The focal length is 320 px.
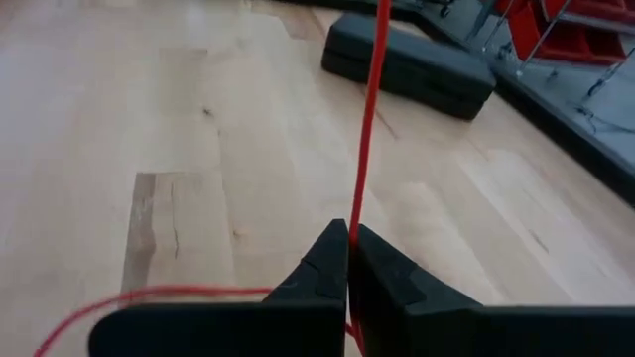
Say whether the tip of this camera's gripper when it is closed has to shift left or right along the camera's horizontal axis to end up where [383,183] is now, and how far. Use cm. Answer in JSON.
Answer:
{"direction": "right", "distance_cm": 3.1}

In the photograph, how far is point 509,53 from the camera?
269.4cm

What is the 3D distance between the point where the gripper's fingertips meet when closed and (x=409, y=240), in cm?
8.1

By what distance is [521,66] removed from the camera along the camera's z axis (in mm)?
2563

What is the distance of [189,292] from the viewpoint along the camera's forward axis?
0.429ft

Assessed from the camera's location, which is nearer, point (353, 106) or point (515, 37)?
point (353, 106)

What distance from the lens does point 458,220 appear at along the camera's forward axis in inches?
7.87

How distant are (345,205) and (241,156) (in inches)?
2.76

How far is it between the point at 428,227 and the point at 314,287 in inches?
5.60

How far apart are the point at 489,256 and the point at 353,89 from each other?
181 mm

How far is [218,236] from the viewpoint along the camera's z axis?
6.01 inches

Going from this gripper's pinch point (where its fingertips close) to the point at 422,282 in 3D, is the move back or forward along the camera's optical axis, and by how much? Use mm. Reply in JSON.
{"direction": "back", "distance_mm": 43}

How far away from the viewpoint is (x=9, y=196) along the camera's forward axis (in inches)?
5.61

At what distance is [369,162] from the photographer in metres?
0.221

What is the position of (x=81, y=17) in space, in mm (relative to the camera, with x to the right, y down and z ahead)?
(-206, -142, 276)

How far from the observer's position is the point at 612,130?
2.472 metres

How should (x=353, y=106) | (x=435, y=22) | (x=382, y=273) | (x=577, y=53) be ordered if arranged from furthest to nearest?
(x=577, y=53)
(x=435, y=22)
(x=353, y=106)
(x=382, y=273)

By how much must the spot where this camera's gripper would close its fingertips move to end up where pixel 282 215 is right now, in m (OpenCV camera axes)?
(-0.030, 0.000, 0.062)

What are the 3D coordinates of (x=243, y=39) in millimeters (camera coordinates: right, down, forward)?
(-75, -141, 319)

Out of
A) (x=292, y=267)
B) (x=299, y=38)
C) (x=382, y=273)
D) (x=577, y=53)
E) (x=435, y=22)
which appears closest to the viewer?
(x=382, y=273)

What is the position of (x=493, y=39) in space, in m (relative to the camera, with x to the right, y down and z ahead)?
(1.555, -1.259, 2.839)

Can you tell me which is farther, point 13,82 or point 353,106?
point 353,106

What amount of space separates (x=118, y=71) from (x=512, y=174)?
0.309 m

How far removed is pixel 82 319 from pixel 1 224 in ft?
0.196

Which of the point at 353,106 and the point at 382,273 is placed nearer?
the point at 382,273

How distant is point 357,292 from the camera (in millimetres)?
90
